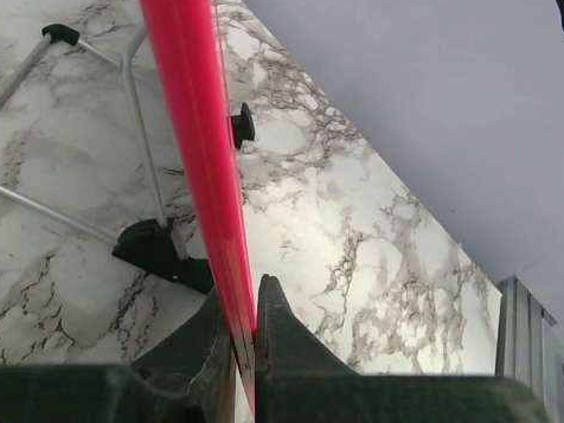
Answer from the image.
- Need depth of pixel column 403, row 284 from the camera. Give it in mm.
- about 455 millimeters
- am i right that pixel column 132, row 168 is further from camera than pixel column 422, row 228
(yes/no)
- no
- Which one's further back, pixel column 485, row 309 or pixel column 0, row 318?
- pixel column 485, row 309
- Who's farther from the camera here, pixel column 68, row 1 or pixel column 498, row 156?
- pixel column 498, row 156
